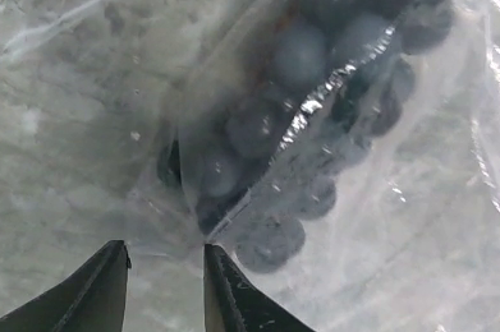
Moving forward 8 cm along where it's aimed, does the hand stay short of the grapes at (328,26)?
No
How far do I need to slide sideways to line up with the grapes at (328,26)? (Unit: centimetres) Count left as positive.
-4.5
